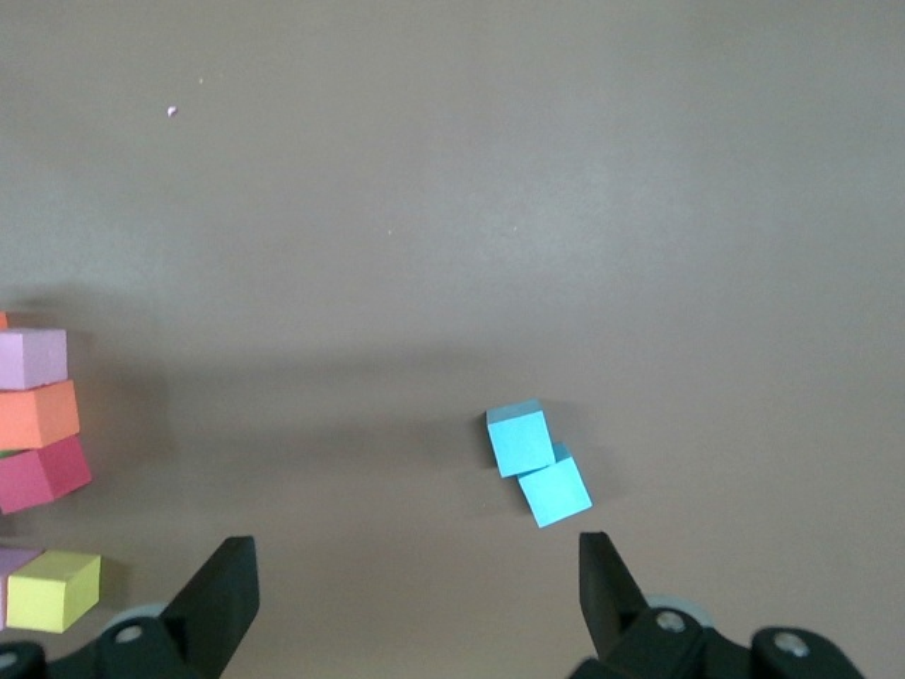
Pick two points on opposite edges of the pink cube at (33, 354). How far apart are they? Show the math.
Real size ≈ 6.4 cm
Opposite edges: (33, 328), (33, 386)
Apparent size = 386 - 328 = 58 px
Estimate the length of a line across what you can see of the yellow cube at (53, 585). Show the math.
Real size ≈ 9.1 cm
Opposite edges: (53, 550), (53, 631)
Apparent size = 631 - 550 = 81 px
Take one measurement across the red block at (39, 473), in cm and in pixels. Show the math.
Real size ≈ 5.7 cm
Opposite edges: (33, 451), (48, 501)
Apparent size = √((48 - 33)² + (501 - 451)²) = 52 px
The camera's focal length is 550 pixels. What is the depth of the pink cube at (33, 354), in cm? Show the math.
Depth = focal length × real size / apparent size = 550 × 6.4 / 58 = 60.7 cm
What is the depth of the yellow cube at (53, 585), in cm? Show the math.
Depth = focal length × real size / apparent size = 550 × 9.1 / 81 = 61.8 cm
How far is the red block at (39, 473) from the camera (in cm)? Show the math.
Depth = focal length × real size / apparent size = 550 × 5.7 / 52 = 60.3 cm
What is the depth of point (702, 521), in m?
0.626
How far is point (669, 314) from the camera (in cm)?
60.1
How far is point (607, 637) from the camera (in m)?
0.127
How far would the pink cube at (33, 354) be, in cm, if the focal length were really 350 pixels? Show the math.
Depth = focal length × real size / apparent size = 350 × 6.4 / 58 = 38.6 cm
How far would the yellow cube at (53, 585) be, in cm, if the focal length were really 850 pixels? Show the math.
Depth = focal length × real size / apparent size = 850 × 9.1 / 81 = 95.5 cm
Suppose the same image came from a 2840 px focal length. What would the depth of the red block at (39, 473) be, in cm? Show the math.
Depth = focal length × real size / apparent size = 2840 × 5.7 / 52 = 311.3 cm
